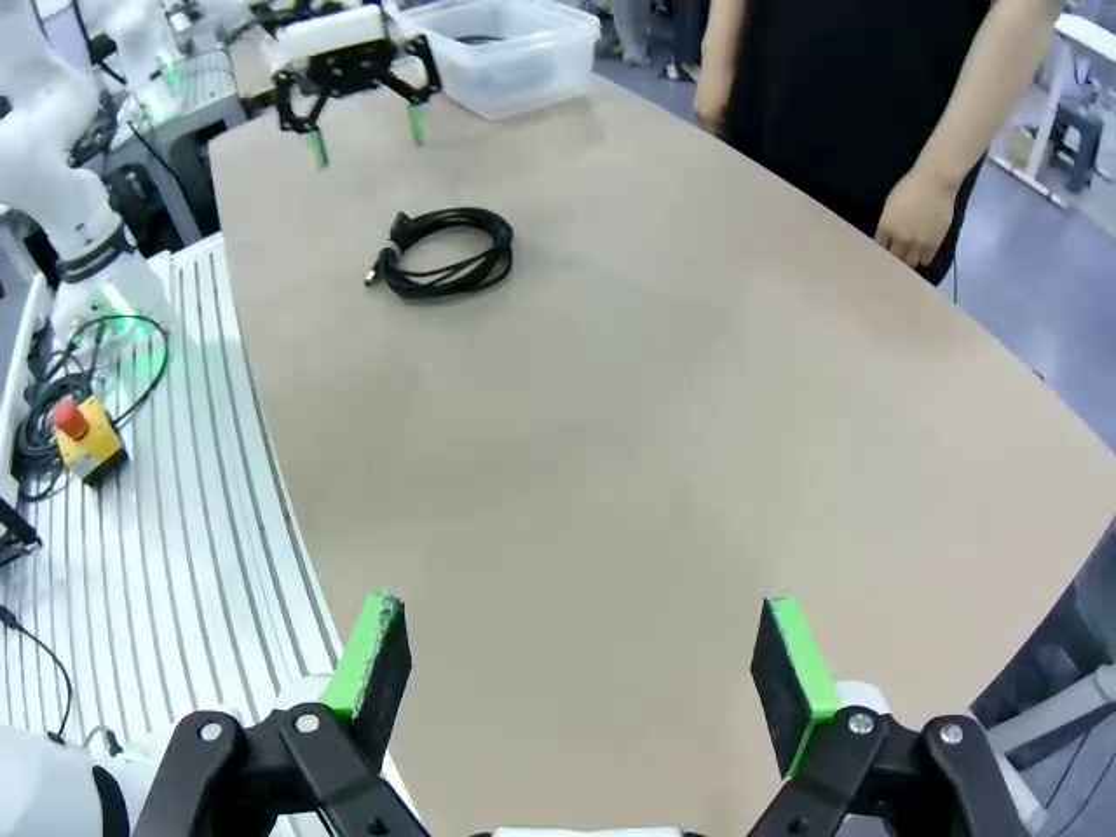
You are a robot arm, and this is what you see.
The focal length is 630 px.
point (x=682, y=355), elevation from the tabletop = 0.0 centimetres
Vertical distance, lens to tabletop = 35.6 centimetres
